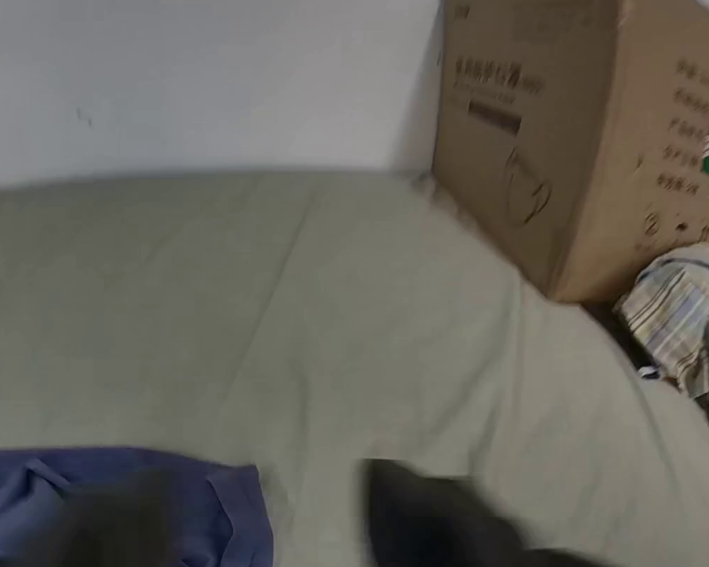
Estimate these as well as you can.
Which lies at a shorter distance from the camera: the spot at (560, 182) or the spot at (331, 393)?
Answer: The spot at (331, 393).
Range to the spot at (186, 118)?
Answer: Roughly 88cm.
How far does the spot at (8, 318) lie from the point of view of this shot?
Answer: Roughly 37cm.
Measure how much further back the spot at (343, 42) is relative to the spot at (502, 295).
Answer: Roughly 31cm.
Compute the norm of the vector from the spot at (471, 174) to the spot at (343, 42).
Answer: Roughly 44cm.
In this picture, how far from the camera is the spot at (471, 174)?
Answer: Roughly 81cm.
